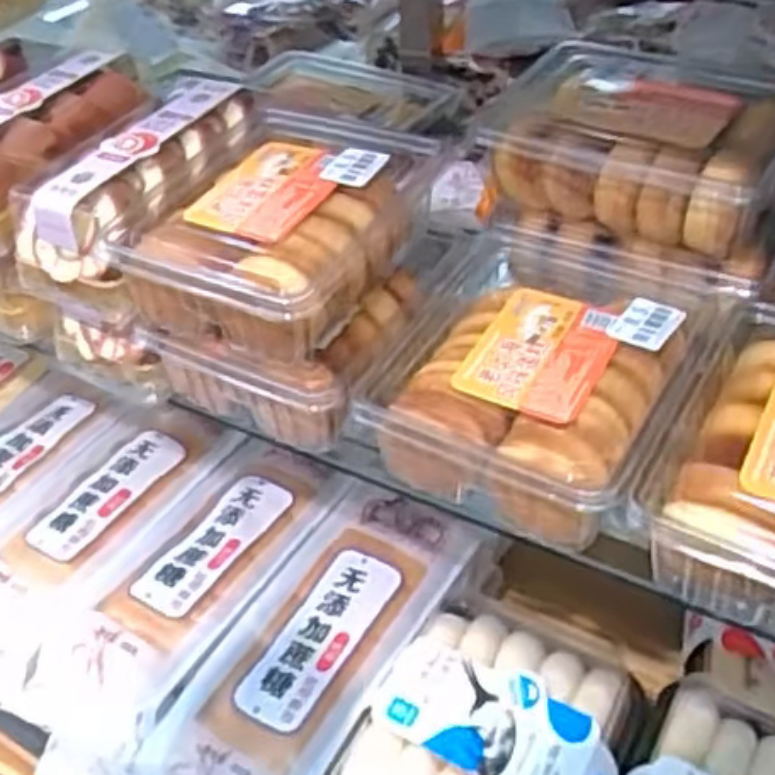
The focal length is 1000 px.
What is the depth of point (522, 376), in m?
0.538
